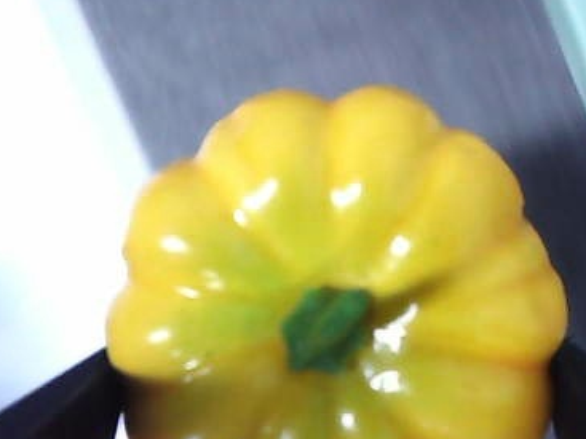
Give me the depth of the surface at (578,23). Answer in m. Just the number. 0.185
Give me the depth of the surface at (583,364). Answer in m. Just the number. 0.108
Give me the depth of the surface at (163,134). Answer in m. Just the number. 0.268
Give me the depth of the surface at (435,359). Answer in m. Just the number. 0.104
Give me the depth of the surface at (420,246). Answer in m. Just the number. 0.103
